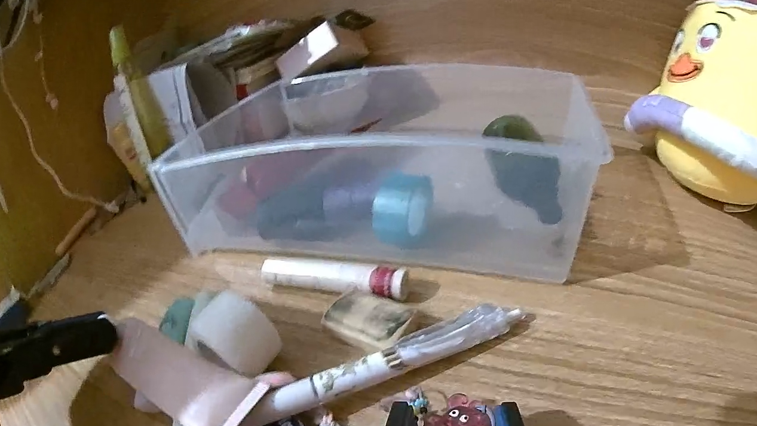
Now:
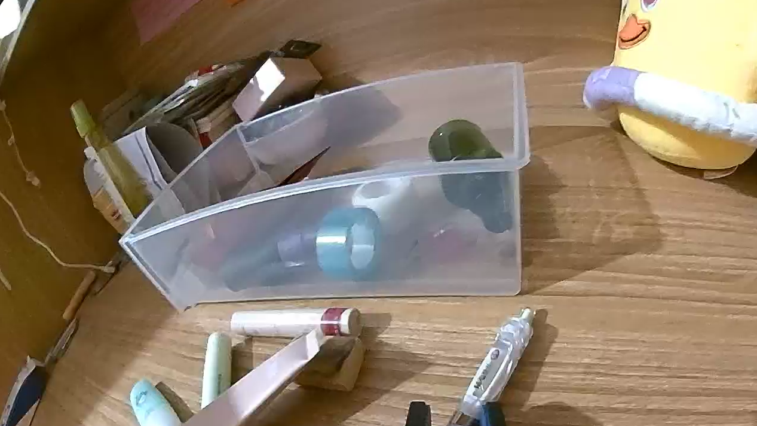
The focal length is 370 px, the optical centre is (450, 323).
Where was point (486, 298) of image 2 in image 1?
[532, 281]
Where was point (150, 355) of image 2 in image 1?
[155, 296]
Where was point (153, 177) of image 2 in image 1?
[182, 119]
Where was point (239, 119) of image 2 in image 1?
[281, 77]
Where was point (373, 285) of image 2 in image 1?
[419, 254]
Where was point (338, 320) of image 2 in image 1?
[389, 280]
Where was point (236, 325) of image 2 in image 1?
[266, 273]
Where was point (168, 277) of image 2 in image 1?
[190, 217]
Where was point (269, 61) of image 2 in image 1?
[324, 26]
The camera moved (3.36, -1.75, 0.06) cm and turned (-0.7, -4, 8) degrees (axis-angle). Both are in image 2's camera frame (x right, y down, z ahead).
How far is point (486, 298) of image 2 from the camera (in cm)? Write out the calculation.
Match in image 1: (532, 281)
Lens distortion: small
Without the rotation = (532, 281) rotated by (0.7, 4, -8) degrees = (552, 263)
Shift in x = 552 - 486 = 66 px
Pixels from centre = 552 - 450 = 102 px
Depth = (focal length * move right - pixels from centre * move ahead) / shift = (370 * 3.36 - 102 * 0.06) / 66 = (1243.2 - 6.12) / 66 = 1237.08 / 66 = 18.7 cm
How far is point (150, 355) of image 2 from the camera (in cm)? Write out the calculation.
Match in image 1: (155, 296)
Lens distortion: too large to triangulate
Estimated depth ≈ 21.1 cm
